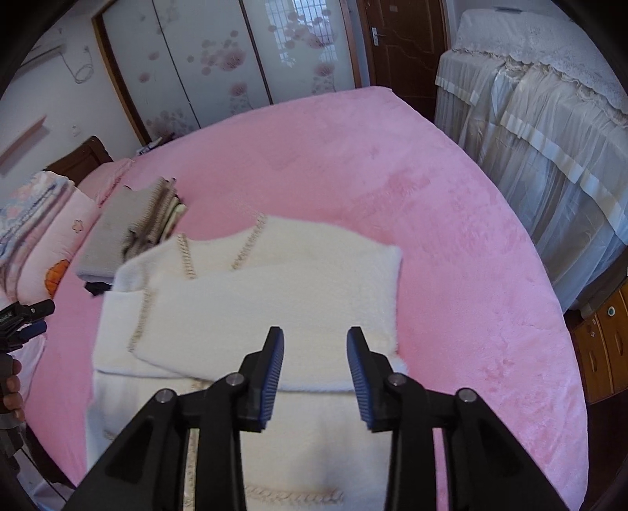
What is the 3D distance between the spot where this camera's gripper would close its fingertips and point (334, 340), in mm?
130

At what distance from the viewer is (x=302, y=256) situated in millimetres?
333

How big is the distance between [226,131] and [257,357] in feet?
3.68

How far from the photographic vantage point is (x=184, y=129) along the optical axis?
1651mm

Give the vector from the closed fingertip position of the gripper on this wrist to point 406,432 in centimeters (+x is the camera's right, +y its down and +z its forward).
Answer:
(2.5, 0.9, -7.7)

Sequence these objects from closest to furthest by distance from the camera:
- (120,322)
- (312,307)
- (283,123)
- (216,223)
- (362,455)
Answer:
(362,455)
(312,307)
(120,322)
(216,223)
(283,123)

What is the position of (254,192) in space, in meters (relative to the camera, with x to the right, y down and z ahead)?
(-0.128, -0.168, 0.494)

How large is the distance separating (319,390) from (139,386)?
10.39 inches

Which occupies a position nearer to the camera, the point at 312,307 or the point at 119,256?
the point at 312,307

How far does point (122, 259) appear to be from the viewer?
36.8cm

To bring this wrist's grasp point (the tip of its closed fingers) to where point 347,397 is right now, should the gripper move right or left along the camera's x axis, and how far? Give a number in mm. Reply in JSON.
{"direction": "right", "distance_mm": 32}

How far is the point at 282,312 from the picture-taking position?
0.29m

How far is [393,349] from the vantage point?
0.23 metres

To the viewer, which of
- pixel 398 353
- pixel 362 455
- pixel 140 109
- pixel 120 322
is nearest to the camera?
pixel 362 455

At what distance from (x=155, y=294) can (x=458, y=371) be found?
458 mm

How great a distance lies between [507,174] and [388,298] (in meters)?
0.88

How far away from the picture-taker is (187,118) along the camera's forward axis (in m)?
1.57

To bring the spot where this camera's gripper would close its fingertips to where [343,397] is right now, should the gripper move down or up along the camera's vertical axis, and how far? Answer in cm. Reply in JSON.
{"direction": "down", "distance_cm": 8.9}

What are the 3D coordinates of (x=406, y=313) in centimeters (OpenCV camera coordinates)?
(10.7, 5.1, 26.2)

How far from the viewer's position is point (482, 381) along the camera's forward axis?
0.630 feet

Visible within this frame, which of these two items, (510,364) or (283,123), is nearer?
(510,364)

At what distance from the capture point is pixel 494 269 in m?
0.26

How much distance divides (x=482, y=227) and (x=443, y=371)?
0.771 feet

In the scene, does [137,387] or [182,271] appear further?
[182,271]

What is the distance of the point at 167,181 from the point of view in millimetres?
501

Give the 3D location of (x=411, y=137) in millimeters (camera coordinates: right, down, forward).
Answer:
(253, -340, 518)

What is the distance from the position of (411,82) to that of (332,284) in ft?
8.33
